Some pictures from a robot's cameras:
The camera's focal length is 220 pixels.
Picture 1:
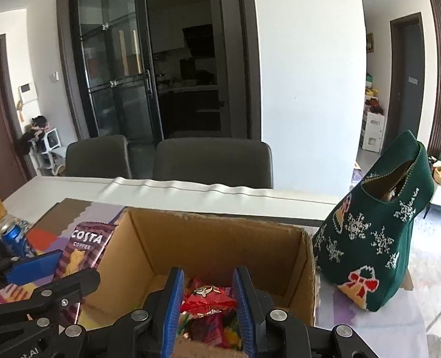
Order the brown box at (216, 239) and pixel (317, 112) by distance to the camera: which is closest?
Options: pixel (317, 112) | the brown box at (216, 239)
the brown box at (216, 239)

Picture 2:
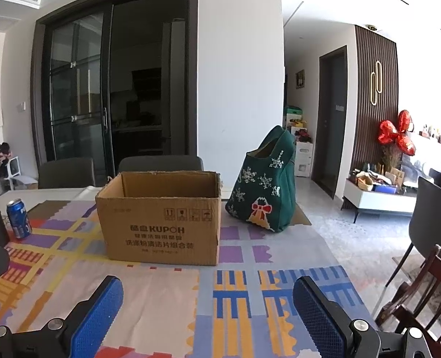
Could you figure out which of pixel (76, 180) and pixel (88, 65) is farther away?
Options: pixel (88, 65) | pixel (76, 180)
pixel (88, 65)

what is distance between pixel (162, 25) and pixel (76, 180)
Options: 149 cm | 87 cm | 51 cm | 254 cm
149 cm

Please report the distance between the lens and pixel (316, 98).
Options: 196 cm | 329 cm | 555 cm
329 cm

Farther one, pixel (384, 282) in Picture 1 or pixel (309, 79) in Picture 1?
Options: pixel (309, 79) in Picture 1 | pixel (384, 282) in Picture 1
pixel (309, 79) in Picture 1

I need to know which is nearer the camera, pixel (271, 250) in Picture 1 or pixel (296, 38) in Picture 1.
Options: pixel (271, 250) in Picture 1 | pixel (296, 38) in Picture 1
pixel (271, 250) in Picture 1

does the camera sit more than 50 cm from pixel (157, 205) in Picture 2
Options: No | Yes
No

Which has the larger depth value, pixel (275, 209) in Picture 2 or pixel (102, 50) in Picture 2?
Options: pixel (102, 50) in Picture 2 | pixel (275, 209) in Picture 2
pixel (102, 50) in Picture 2

